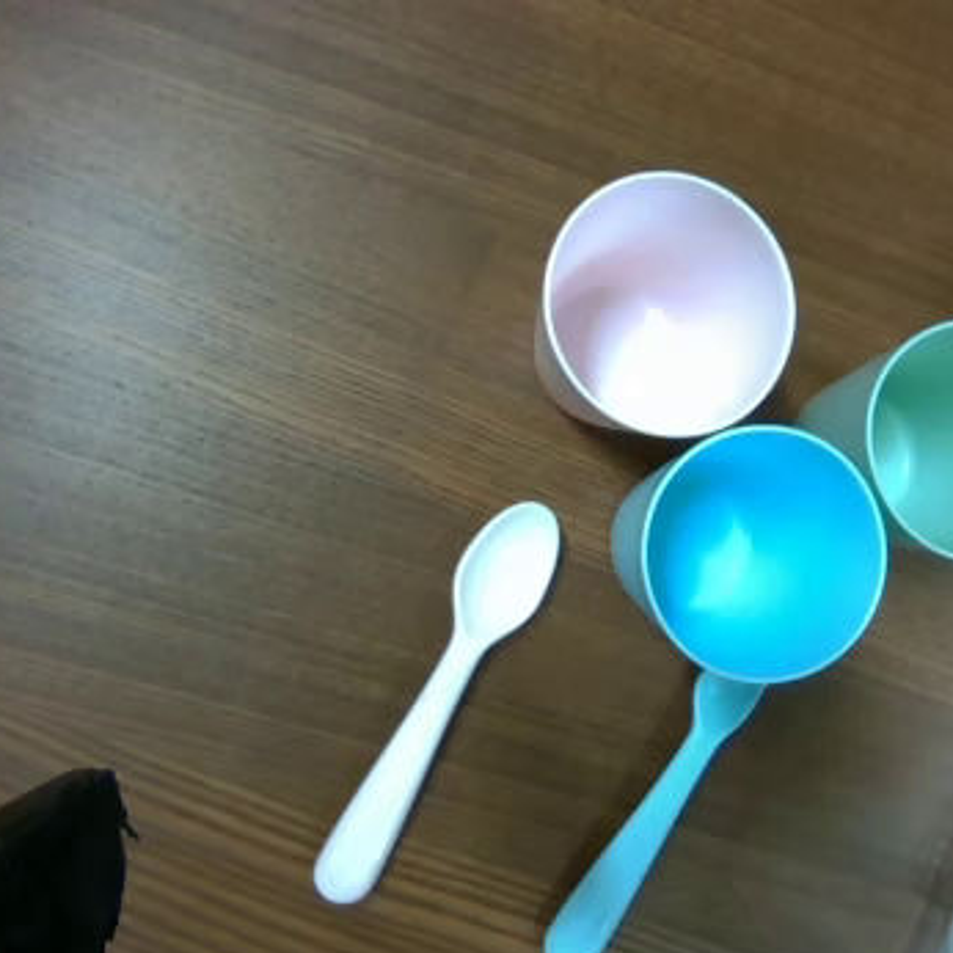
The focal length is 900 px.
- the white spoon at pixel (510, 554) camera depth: 327 mm.
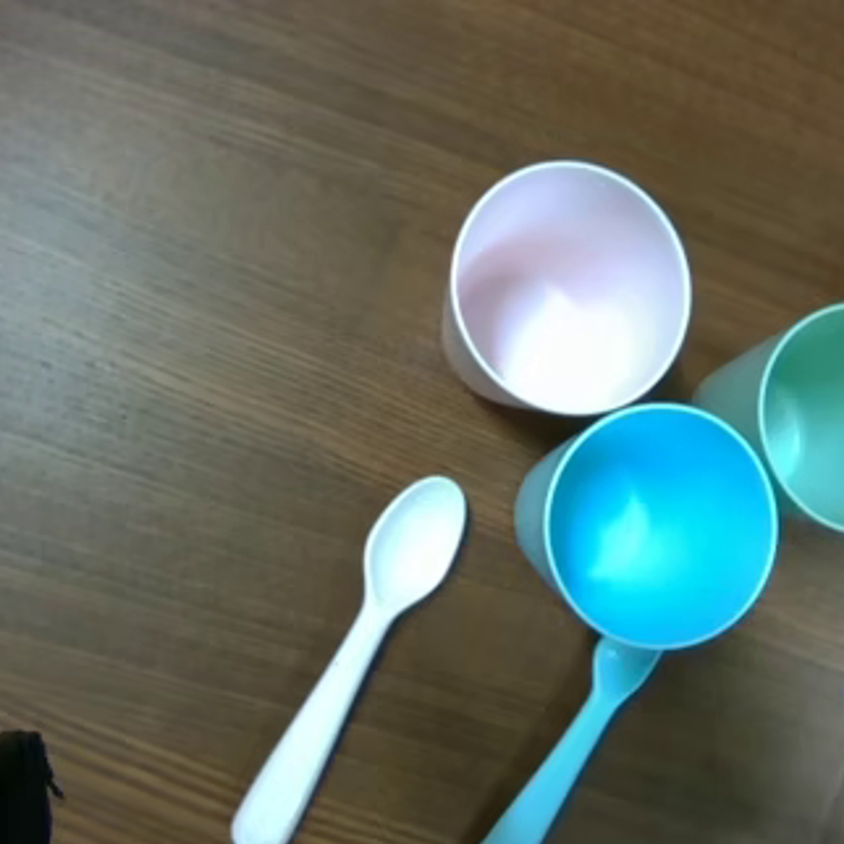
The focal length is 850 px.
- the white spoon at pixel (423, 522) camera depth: 328 mm.
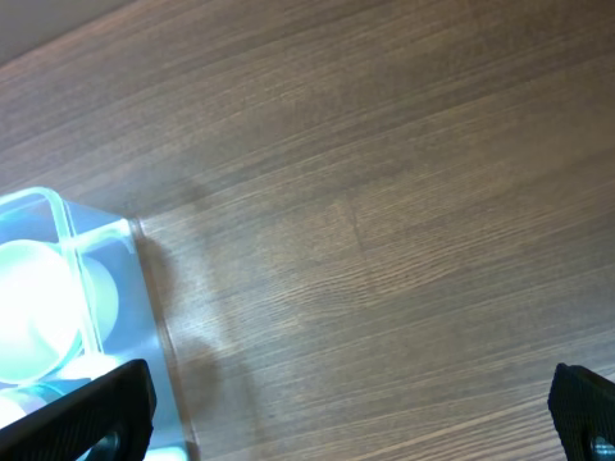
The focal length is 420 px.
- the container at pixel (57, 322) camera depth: 391 mm.
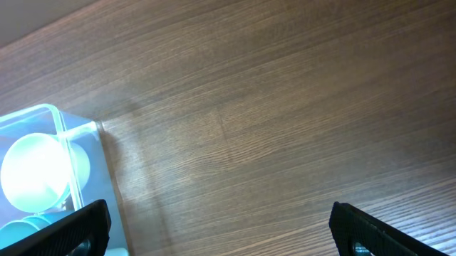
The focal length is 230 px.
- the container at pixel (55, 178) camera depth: 390 mm.
